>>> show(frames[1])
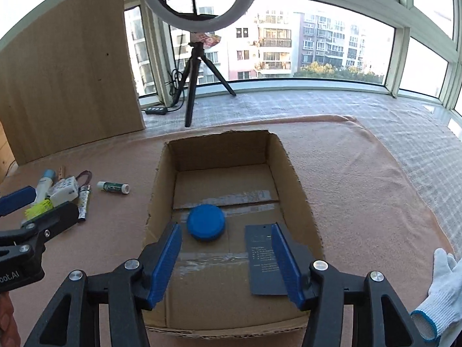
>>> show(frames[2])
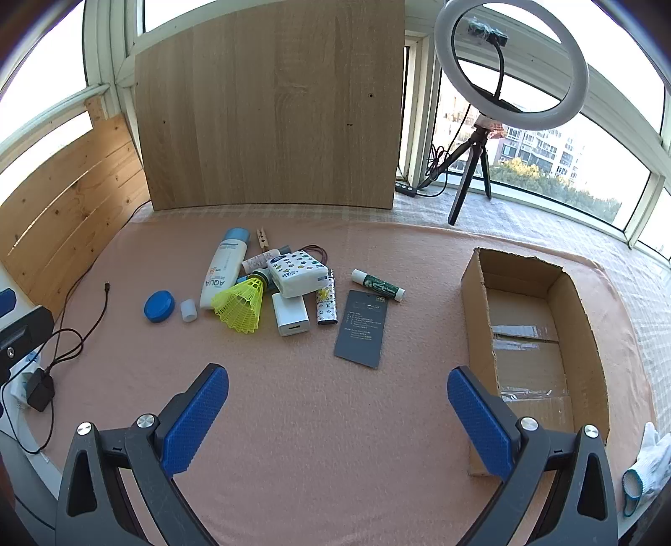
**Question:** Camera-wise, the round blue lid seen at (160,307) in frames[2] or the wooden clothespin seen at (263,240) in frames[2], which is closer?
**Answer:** round blue lid

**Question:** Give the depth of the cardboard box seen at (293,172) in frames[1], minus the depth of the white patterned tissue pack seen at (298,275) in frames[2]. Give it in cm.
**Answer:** -3.9

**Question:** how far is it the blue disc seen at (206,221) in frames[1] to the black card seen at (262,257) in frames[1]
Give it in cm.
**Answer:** 8.3

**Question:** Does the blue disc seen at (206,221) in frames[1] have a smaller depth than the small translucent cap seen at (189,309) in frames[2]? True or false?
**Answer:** True

